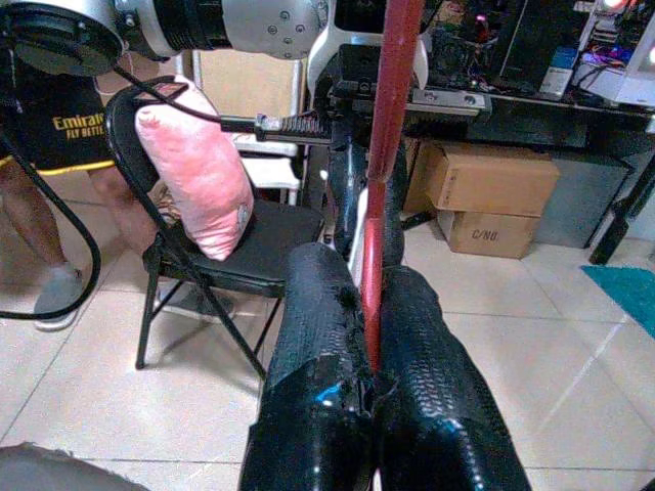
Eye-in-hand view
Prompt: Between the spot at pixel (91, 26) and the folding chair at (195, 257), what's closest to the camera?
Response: the spot at pixel (91, 26)

